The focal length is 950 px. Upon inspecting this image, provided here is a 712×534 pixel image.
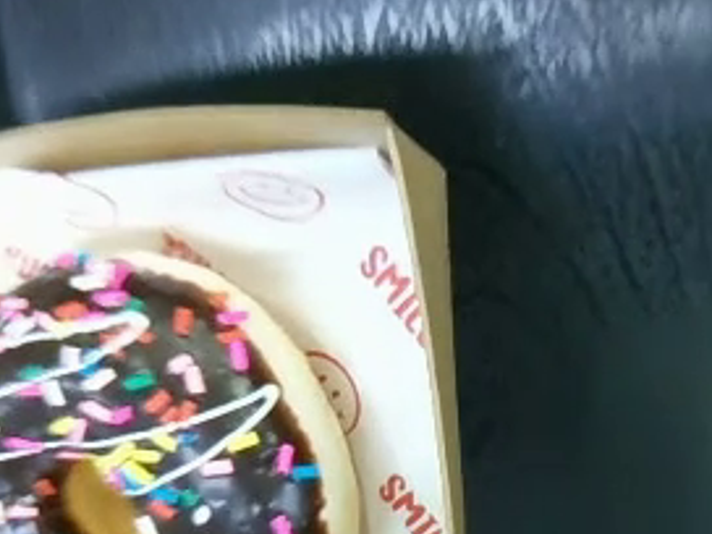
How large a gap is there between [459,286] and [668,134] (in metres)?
0.06

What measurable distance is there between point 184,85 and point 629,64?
0.10m

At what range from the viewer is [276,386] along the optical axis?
0.15 m

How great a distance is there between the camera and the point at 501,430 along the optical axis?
0.753 ft

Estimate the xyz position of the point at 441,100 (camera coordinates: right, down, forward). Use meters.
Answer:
(0.019, -0.038, 0.211)

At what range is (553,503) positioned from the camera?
23.1 centimetres

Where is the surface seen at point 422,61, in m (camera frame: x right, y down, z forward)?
(0.014, -0.046, 0.210)

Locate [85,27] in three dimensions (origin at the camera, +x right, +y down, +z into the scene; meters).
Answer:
(-0.068, -0.061, 0.228)

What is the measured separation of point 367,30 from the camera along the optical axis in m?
0.21

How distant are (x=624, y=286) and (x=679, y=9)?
6.4 centimetres

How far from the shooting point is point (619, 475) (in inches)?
8.85

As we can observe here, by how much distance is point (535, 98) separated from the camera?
206 millimetres

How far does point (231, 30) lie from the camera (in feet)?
0.72

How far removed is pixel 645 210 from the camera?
0.676 feet

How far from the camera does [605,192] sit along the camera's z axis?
20.7cm
